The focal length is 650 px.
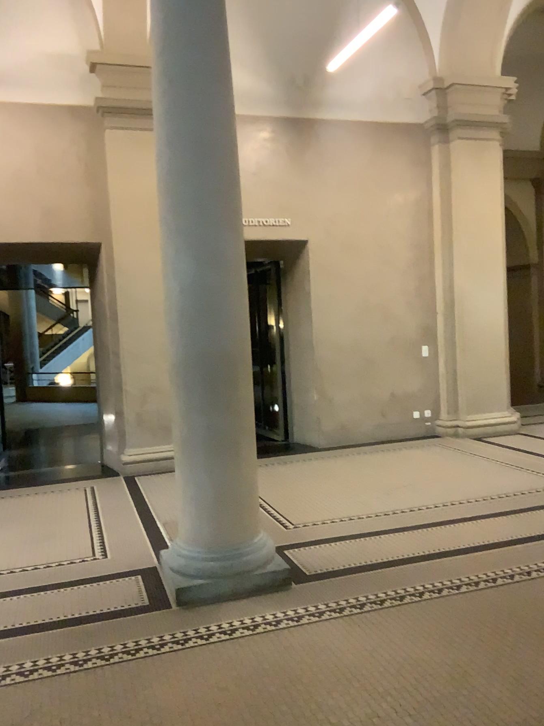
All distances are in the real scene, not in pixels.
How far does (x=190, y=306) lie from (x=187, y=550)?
149cm

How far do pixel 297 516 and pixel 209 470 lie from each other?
3.94 feet

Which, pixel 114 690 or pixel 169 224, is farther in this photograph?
pixel 169 224

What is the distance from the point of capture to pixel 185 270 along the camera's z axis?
385 cm

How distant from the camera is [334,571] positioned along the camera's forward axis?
4077 mm

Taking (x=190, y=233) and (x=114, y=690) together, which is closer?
(x=114, y=690)

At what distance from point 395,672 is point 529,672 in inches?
22.7

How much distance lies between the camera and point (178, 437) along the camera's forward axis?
3966 millimetres

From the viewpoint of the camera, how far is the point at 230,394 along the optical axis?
401cm

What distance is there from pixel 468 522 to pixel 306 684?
2208mm

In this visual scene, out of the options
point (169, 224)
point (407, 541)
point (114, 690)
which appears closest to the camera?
point (114, 690)

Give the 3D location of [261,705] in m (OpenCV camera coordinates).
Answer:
(-0.05, 1.44, 2.74)

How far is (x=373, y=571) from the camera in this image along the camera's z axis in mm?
4048

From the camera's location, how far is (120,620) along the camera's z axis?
3560 mm

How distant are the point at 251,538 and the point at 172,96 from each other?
271cm

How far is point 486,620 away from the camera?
10.9 ft

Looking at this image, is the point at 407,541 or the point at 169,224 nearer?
the point at 169,224

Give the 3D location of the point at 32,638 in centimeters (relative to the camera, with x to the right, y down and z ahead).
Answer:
(-124, 143, 339)

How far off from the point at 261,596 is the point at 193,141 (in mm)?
2698

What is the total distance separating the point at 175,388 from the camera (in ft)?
12.9

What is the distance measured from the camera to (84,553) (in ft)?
15.3

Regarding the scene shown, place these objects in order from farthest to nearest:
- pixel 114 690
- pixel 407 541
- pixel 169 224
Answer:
pixel 407 541 > pixel 169 224 > pixel 114 690

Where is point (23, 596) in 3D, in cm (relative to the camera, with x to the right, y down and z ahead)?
(-150, 140, 394)
